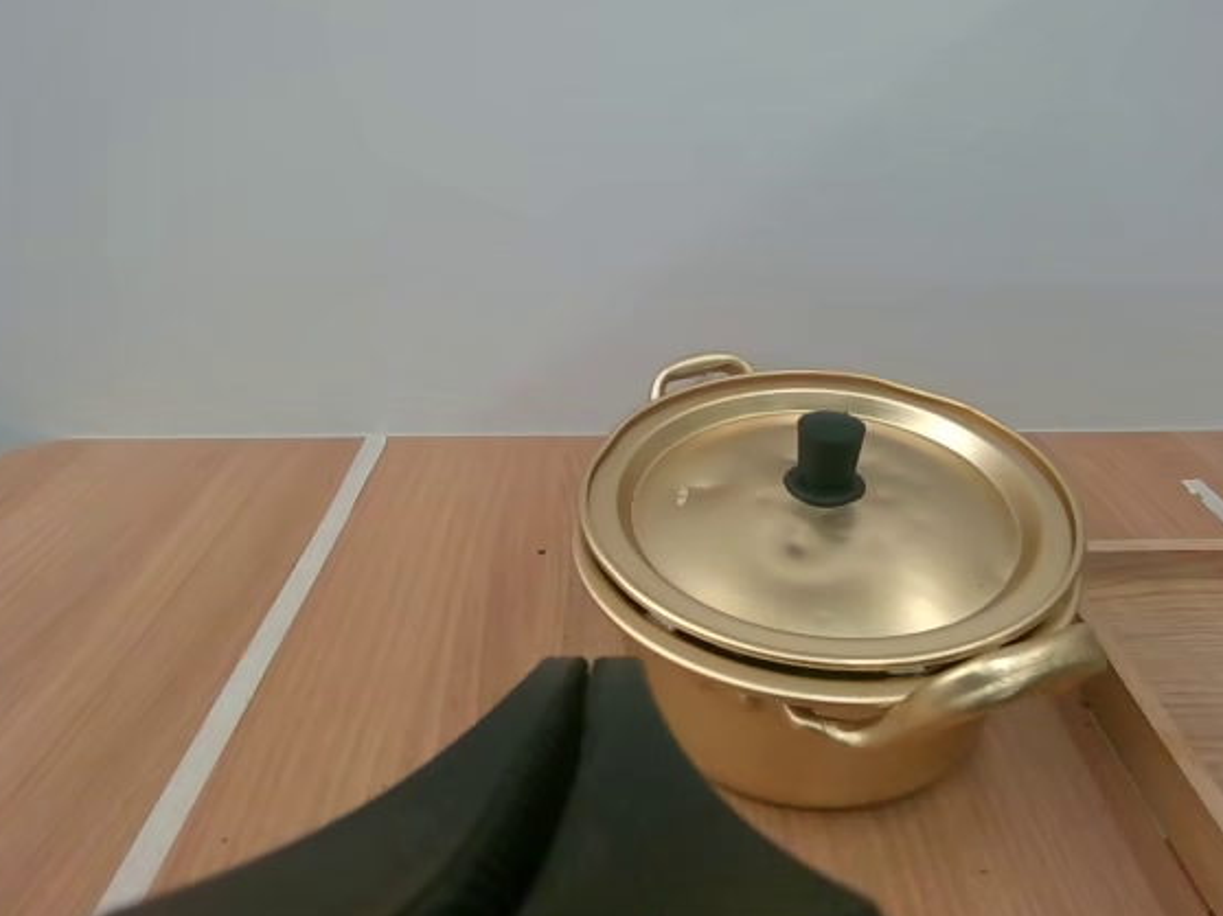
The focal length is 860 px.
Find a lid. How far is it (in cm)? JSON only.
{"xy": [890, 529], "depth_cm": 27.8}
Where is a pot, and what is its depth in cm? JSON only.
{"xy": [836, 559], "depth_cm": 26.5}
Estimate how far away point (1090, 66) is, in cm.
40.6
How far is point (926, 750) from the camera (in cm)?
25.4
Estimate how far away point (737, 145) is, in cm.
41.9
